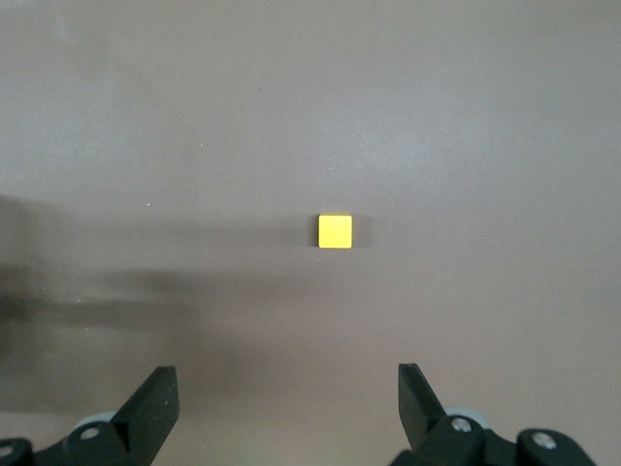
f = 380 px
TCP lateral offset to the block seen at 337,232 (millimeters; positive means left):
-52
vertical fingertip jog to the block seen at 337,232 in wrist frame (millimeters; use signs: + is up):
15
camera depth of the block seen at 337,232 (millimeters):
576
